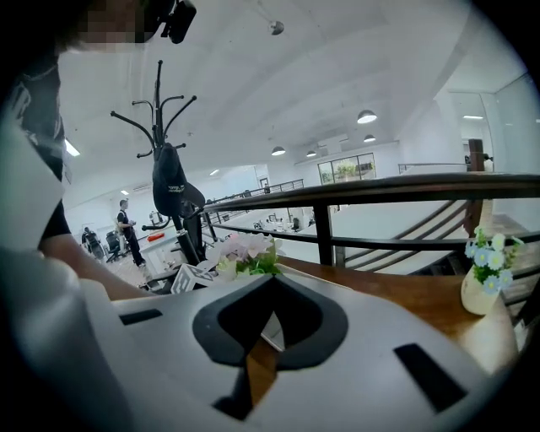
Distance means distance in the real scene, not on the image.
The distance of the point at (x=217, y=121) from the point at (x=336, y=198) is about 4.26 meters.
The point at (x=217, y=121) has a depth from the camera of 3.12 meters.
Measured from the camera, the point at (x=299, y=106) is 3.17 meters away.
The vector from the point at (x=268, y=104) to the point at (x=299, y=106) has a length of 0.97 meters.
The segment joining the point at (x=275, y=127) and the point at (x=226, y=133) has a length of 1.76 meters.
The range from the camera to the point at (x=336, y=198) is 0.42 meters.
